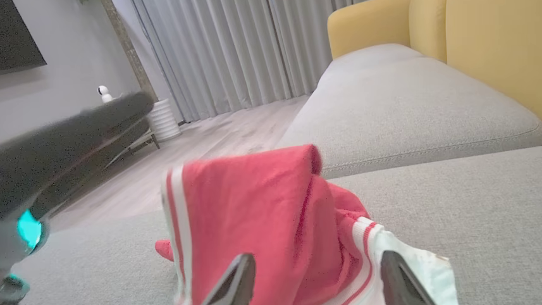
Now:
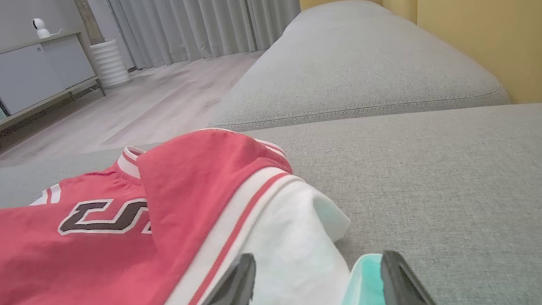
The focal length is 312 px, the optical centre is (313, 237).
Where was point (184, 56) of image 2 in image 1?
[227, 107]
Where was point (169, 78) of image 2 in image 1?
[215, 129]
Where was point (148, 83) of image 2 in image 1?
[196, 135]
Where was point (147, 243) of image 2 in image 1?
hidden
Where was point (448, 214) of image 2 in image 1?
[505, 264]
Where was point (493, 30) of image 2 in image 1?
[527, 68]
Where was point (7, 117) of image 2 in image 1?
hidden
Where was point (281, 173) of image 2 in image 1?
moved
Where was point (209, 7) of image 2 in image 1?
[248, 63]
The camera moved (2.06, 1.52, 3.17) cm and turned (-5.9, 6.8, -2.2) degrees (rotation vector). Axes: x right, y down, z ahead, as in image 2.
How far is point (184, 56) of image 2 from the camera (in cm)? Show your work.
Match in image 1: (227, 107)
Lens distortion: small
With the camera's turn undone = (227, 107) rotated by (5.9, -6.8, 2.2) degrees = (186, 57)
Shift in x = 186 - 184 = 2 px, too small to triangulate
Depth ≈ 340.1 cm
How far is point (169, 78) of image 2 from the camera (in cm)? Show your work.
Match in image 1: (215, 129)
Lens distortion: small
With the camera's turn undone = (215, 129) rotated by (5.9, -6.8, 2.2) degrees = (172, 81)
Shift in x = 172 - 169 = 3 px, too small to triangulate
Depth ≈ 279.1 cm
